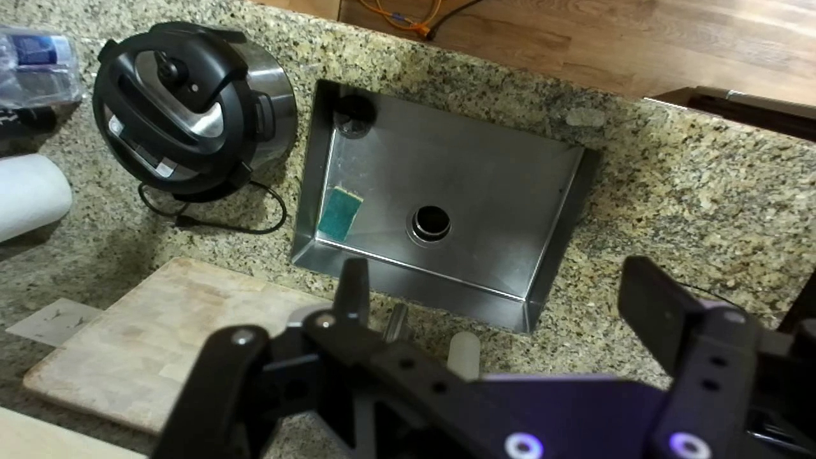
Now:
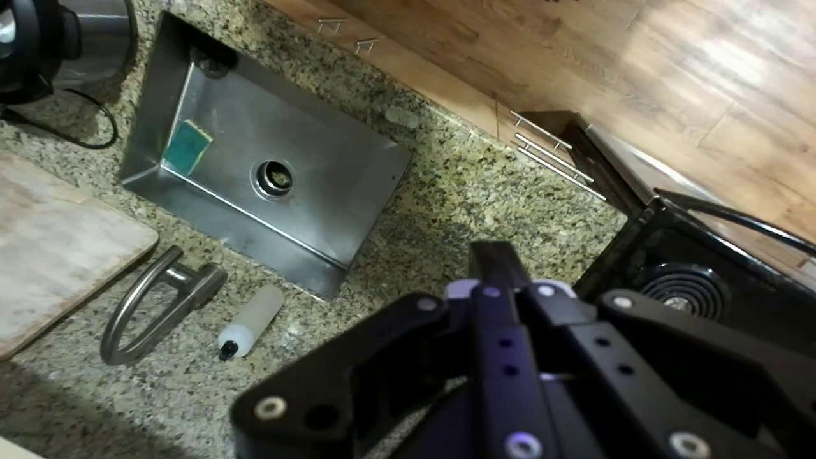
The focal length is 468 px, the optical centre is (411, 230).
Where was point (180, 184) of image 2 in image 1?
[338, 252]
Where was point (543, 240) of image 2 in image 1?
[777, 210]
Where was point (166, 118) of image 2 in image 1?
[316, 189]
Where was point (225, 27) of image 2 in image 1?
[383, 77]
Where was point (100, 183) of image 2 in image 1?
[274, 267]
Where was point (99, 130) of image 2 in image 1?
[267, 214]
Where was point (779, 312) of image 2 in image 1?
out of view
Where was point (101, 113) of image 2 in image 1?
[268, 197]
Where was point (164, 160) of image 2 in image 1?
[319, 232]
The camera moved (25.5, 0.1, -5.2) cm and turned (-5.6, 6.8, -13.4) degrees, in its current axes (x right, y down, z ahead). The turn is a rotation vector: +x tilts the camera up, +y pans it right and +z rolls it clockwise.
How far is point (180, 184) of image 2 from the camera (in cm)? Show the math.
Match in image 1: (338, 252)
Lens distortion: small
Without the rotation = (338, 252) rotated by (5.6, -6.8, 13.4) degrees = (282, 182)
Shift in x = 282 - 180 = 102 px
Pixels from centre = 282 - 411 = -129 px
Depth = (focal length · move right - pixels from centre · move ahead) / shift = (468 · 25.5 - (-129) · (-5.2)) / 102 = (11934 - 670.8) / 102 = 11263.2 / 102 = 110.4 cm
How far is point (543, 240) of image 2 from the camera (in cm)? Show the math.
Match in image 1: (777, 210)
Lens distortion: small
Without the rotation = (777, 210) rotated by (5.6, -6.8, 13.4) degrees = (695, 241)
Shift in x = 695 - 543 = 152 px
Pixels from centre = 695 - 411 = 284 px
Depth = (focal length · move right - pixels from centre · move ahead) / shift = (468 · 25.5 - 284 · (-5.2)) / 152 = (11934 - (-1476.8)) / 152 = 13410.8 / 152 = 88.2 cm
